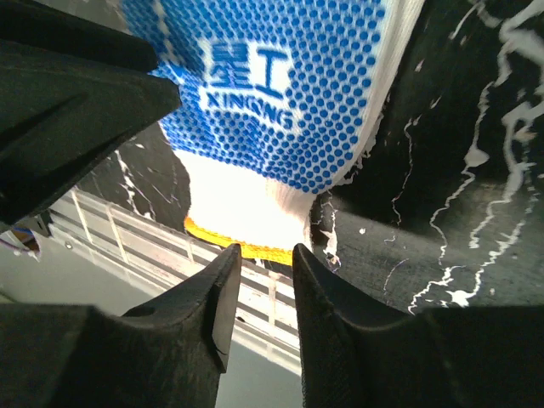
How far forward along the approach axis does the glove sit relative to the gripper's fingertips? Answer in cm. Roughly is fine.
=> 4 cm
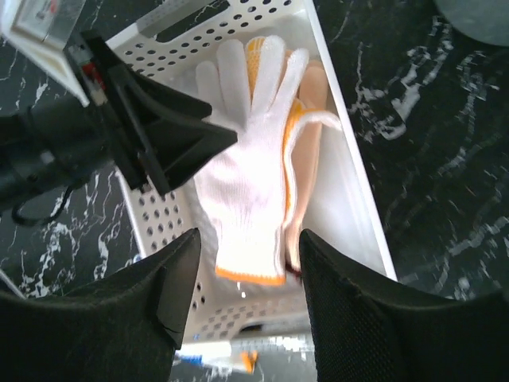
How far forward along the approach axis does the white glove seen at (241, 186) sit relative to the gripper's fingertips? Answer in cm. Roughly is fine.
=> 12 cm
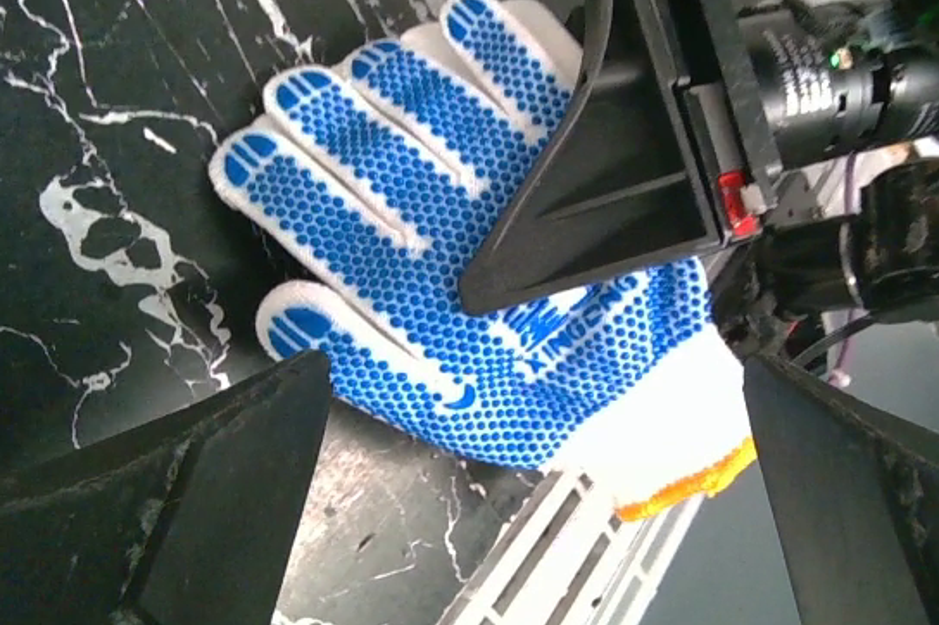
How far forward along the approach axis does the glove sit relative to the gripper's fingertips? Answer in cm. Roughly is fine.
=> 9 cm
